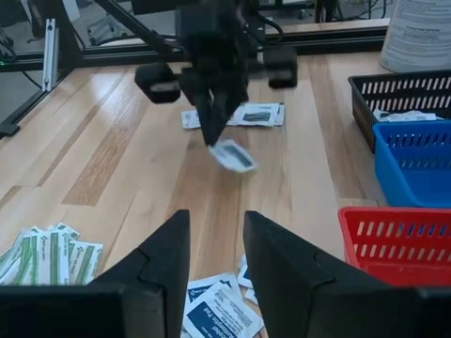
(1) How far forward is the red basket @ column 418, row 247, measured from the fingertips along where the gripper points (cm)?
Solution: About 10.3 cm.
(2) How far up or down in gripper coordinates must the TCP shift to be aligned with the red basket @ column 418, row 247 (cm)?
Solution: 8.4 cm down.
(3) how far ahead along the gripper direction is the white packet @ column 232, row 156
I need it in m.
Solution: About 0.249 m.
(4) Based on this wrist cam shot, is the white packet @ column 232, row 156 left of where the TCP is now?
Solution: Nope.
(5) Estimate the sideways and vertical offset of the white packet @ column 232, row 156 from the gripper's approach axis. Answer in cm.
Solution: 4.1 cm to the right, 5.7 cm down.
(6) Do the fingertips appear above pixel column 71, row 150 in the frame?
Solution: Nope.
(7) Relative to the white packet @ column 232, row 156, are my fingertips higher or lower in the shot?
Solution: Lower.
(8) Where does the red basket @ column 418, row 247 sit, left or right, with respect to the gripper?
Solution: Right.
